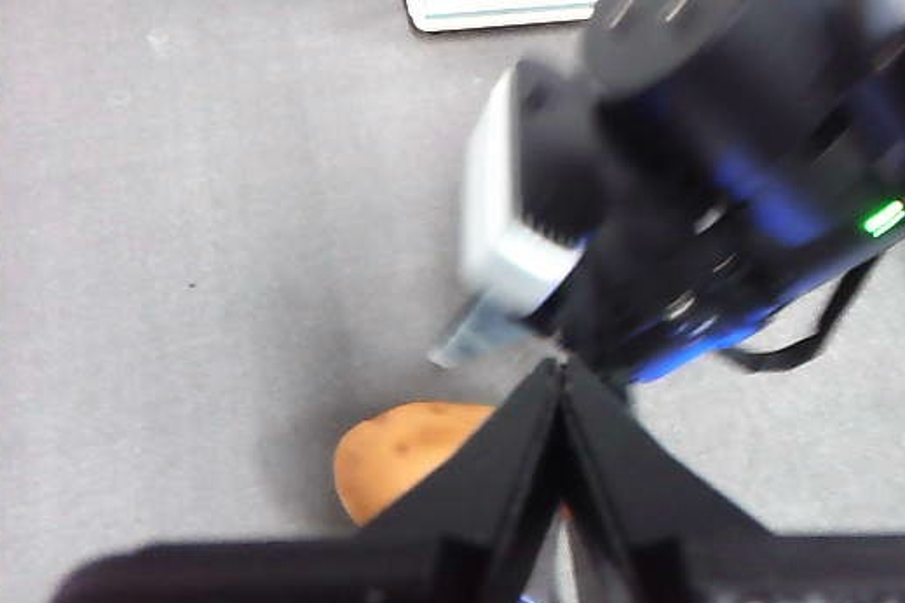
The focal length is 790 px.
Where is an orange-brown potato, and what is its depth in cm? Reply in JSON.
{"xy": [396, 448], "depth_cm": 35.2}
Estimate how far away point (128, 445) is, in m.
0.404
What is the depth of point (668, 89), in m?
0.202
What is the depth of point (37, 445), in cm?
39.8
